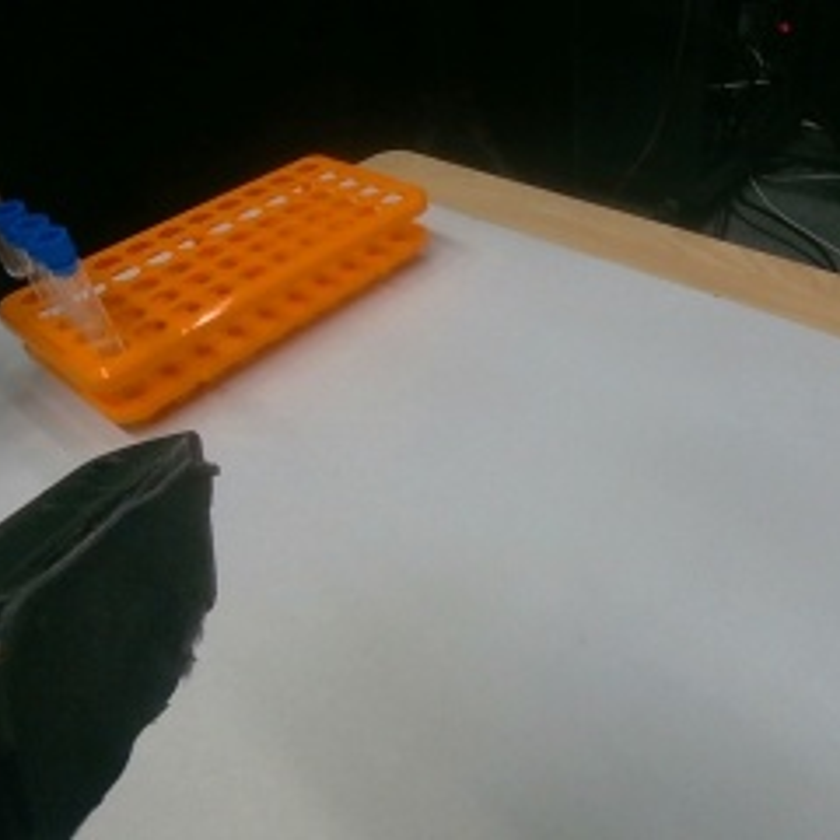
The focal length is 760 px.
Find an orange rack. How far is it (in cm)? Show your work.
Position in the image: (211, 285)
Endpoints: (52, 370), (422, 194)
Size in pixels = √((422 - 52)² + (370 - 194)²) = 410 px
Physical size ≈ 24.1 cm
Depth = focal length × physical size / size in pixels = 760 × 24.1 / 410 = 44.7 cm
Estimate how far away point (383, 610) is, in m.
0.31
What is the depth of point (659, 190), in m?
1.66
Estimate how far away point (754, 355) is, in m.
0.42
